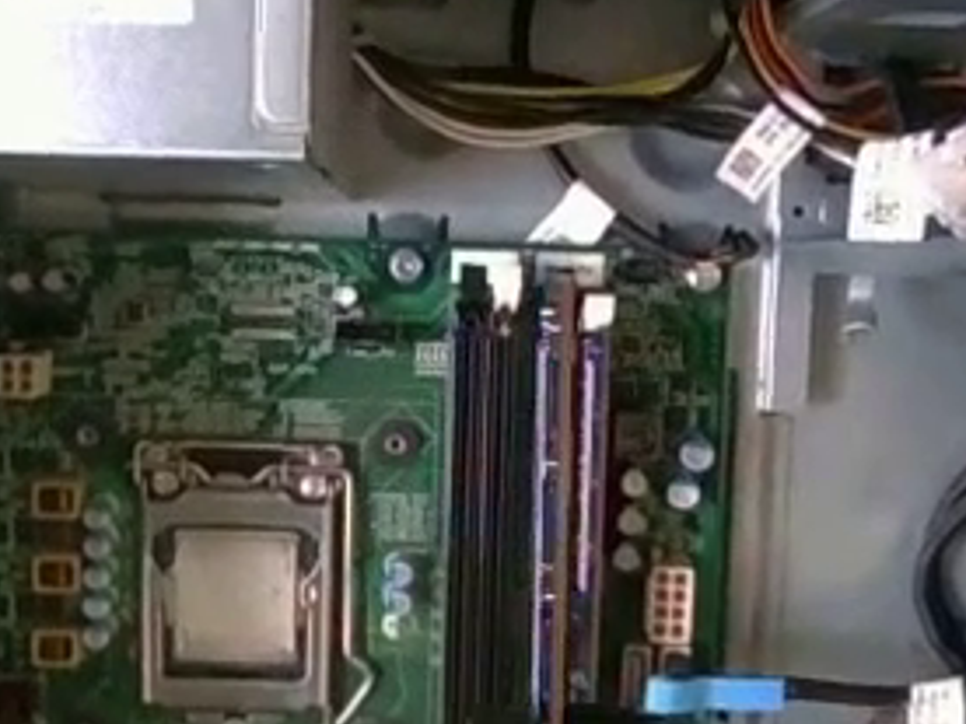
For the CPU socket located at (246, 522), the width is 5.0 centimeters.
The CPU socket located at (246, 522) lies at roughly 33.5 centimeters from the camera.
